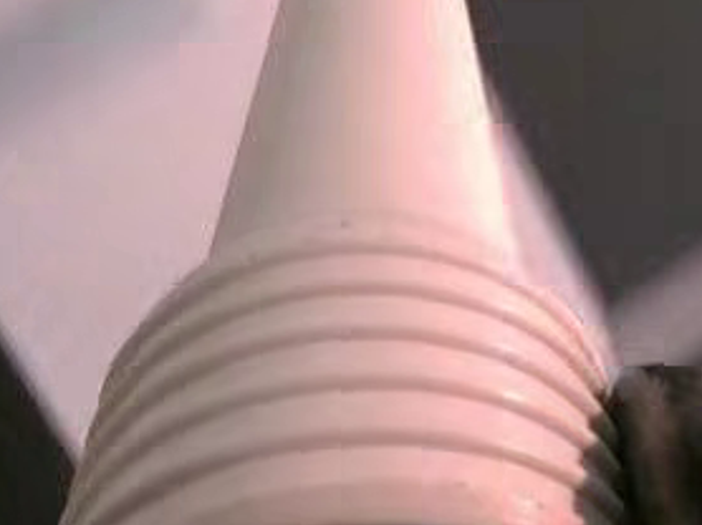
Which is at a greater distance from the camera, pixel 531,448 or pixel 311,162?
pixel 311,162
Need depth of pixel 667,516 from the camera. Report lengths in centimetres. Just the number.
6.5
Work out how far pixel 183,319 is from the camera's viewpoint. Report lengths in centimetres. Just the number.
7.7
Distance between pixel 311,162 and pixel 531,448 please
Report lengths in centimetres. Just the number.
4.3
How far is pixel 119,379 from me, looking through this camera in centimetres? Just the number.
7.9
